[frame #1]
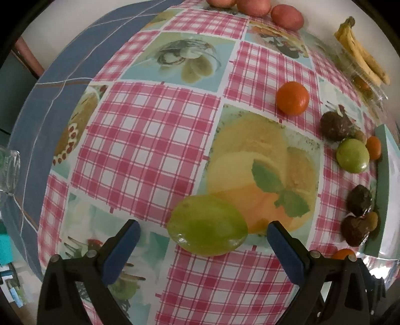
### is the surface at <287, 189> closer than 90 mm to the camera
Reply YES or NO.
NO

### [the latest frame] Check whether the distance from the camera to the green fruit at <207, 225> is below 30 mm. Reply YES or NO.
NO

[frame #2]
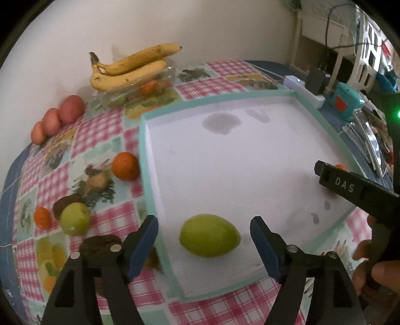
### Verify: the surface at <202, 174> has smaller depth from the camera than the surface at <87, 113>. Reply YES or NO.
YES

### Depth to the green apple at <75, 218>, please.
125 mm

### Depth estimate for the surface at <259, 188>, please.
168 mm

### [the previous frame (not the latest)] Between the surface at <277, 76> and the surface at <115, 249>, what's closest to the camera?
the surface at <115, 249>

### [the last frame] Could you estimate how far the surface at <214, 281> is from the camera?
122 mm

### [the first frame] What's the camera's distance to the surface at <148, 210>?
112 mm

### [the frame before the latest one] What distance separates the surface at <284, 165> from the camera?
123 mm

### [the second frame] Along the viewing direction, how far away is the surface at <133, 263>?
63 mm

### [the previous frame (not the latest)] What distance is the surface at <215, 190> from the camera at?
117 mm

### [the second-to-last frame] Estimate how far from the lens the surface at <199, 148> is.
122 mm

